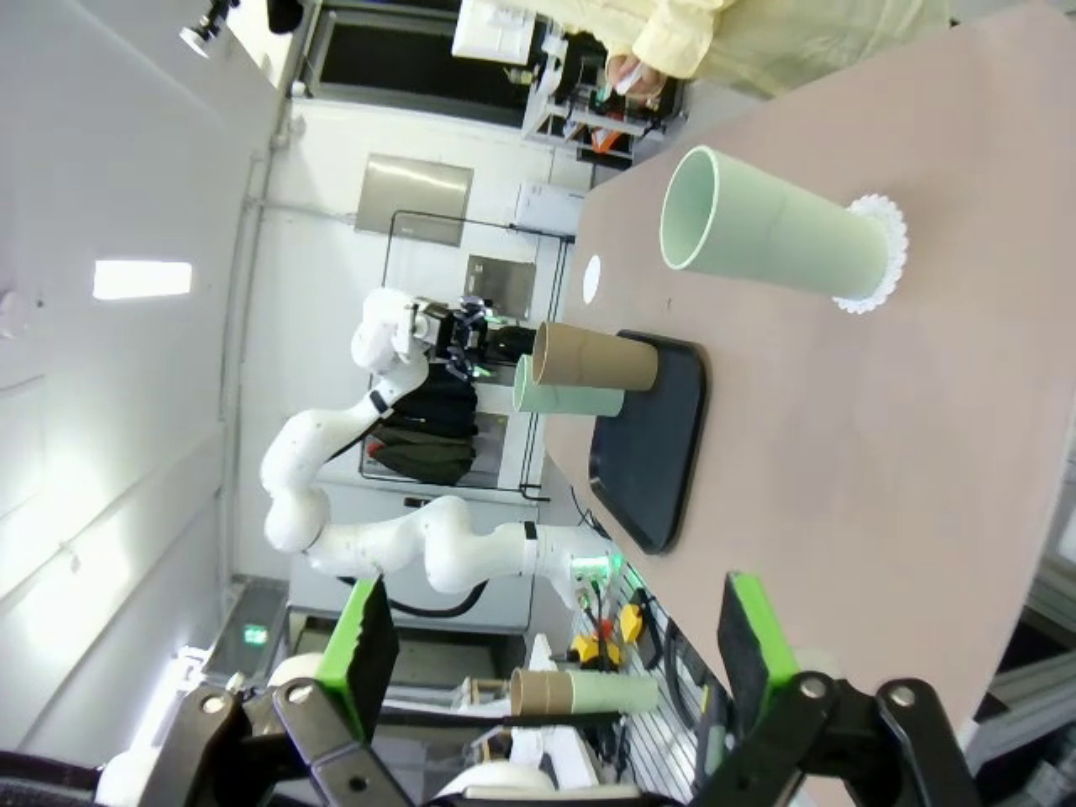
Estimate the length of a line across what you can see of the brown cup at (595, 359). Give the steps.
Physical span: about 7.0 cm
Opposite edges: (593, 387), (597, 333)
Span in pixels = sqrt((597 - 593)^2 + (387 - 333)^2) = 54 px
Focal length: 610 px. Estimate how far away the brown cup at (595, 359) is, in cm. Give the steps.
Distance = focal length * physical span / span in pixels = 610 * 7.0 / 54 = 79.1 cm
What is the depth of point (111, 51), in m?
1.608
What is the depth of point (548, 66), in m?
2.949
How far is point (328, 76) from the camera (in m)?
4.036
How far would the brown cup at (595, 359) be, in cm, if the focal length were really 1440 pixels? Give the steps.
Distance = focal length * physical span / span in pixels = 1440 * 7.0 / 54 = 186.7 cm
